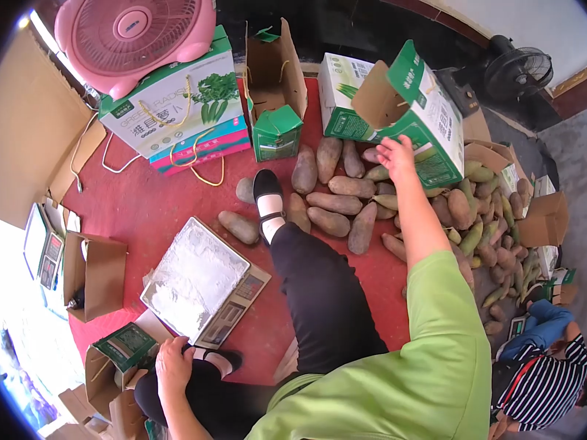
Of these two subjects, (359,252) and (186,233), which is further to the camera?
(359,252)

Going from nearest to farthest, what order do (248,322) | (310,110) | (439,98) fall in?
(439,98), (248,322), (310,110)

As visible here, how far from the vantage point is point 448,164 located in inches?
18.44

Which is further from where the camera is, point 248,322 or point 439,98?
point 248,322

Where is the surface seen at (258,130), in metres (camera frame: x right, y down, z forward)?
(-0.091, -0.224, 0.526)

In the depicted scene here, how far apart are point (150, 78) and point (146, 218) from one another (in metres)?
0.500

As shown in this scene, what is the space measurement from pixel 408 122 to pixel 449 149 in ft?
0.474

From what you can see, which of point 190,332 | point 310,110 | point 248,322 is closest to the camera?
point 190,332

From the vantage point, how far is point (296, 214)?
0.676 meters

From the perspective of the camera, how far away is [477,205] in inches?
25.63

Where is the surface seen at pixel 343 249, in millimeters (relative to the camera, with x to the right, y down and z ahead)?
(171, 99, 748)

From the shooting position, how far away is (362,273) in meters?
0.733

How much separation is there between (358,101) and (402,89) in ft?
0.436

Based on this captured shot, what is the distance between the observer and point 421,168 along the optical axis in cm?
52.9

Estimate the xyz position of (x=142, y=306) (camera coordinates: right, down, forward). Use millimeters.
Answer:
(-571, 321, 656)

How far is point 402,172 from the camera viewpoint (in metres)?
0.404

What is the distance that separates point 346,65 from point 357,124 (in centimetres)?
27.5

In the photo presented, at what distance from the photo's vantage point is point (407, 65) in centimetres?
42.9

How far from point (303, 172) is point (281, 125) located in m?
0.206

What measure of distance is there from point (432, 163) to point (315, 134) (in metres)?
0.443

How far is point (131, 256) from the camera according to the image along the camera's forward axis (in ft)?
2.207

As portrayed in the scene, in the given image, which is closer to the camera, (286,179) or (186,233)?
(186,233)

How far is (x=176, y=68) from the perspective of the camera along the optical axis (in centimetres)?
36.3
